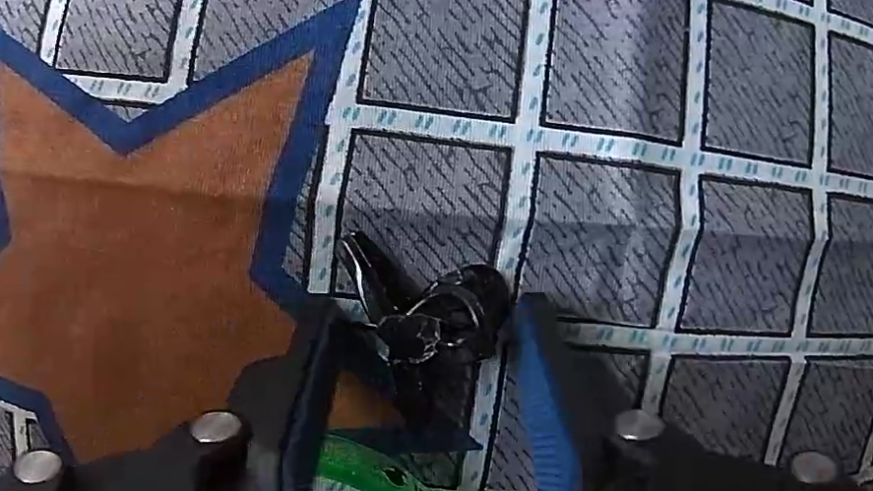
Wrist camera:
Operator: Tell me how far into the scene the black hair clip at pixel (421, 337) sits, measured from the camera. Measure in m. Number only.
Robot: 0.11
